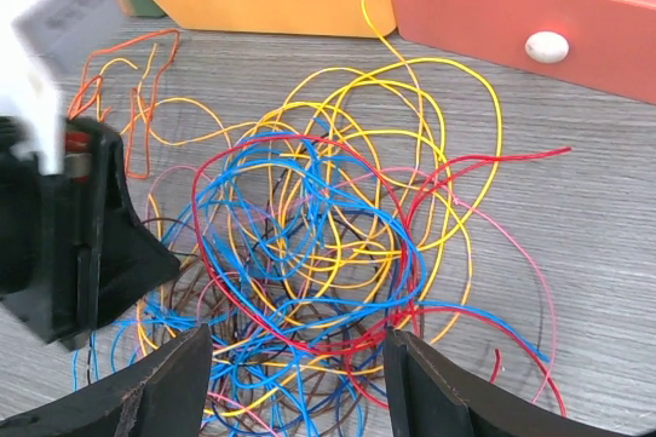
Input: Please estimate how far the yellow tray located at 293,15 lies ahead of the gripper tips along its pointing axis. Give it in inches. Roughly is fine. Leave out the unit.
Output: 10
